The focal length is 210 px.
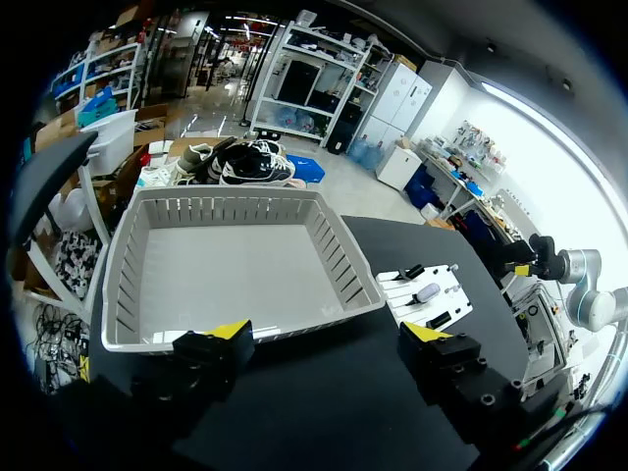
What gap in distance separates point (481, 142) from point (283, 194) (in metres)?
3.765

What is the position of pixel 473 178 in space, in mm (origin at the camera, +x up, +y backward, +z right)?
(1148, -2695, 2418)

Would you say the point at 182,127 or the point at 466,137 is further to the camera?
the point at 466,137

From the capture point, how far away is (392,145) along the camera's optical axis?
2.726 m

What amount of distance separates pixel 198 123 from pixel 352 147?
8.172 feet

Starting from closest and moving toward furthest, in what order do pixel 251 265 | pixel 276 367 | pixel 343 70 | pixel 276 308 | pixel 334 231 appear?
1. pixel 276 367
2. pixel 276 308
3. pixel 251 265
4. pixel 334 231
5. pixel 343 70

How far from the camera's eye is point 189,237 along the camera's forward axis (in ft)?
0.957

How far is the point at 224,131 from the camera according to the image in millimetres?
2275

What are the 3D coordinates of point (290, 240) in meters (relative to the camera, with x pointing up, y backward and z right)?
(0.011, -0.380, -0.069)

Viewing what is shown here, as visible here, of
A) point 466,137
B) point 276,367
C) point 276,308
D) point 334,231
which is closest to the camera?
point 276,367

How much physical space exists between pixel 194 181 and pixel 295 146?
2476 millimetres

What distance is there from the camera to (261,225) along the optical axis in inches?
14.80

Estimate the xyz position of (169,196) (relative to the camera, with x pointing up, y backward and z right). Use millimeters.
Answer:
(79, -248, -249)

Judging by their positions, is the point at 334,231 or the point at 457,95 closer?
the point at 334,231

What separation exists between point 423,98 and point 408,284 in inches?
147.08

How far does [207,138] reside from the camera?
1.036 m

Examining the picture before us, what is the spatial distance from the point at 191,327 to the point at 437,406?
16.09 inches

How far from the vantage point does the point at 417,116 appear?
290.8cm

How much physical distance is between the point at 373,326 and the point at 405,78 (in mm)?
3597

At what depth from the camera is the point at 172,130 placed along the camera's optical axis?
6.125ft

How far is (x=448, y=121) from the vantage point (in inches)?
115.31

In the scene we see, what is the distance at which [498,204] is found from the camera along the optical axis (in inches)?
90.31

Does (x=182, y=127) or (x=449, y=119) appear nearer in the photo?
(x=182, y=127)
